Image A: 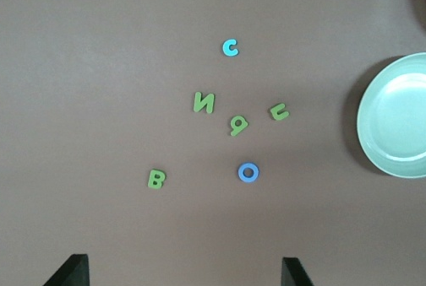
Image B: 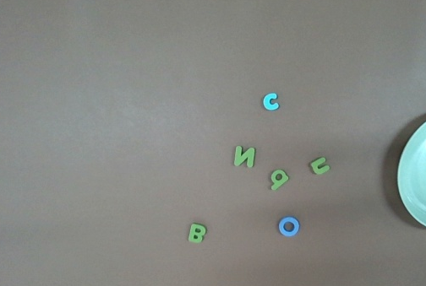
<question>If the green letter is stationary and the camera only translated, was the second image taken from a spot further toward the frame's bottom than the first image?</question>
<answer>No.</answer>
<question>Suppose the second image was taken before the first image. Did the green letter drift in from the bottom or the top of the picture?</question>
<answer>The bottom.</answer>
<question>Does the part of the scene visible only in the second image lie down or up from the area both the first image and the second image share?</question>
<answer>Up.</answer>
